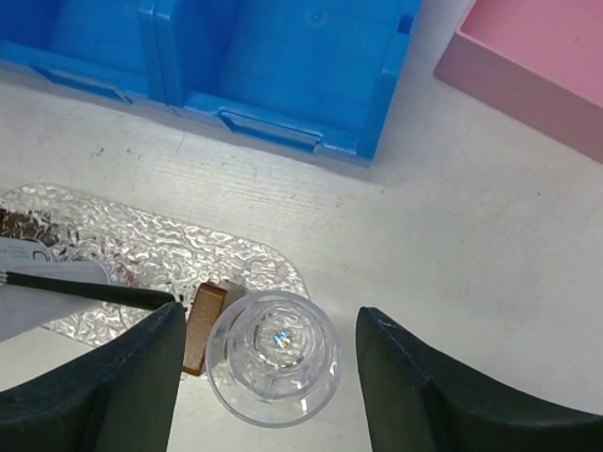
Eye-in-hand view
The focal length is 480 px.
The blue bin at (275,54) vs. the pink box at (560,45) — which is nearer the gripper? Reply in plain English.
Answer: When the blue bin at (275,54) and the pink box at (560,45) are compared by distance to the fingertips, the closer is the blue bin.
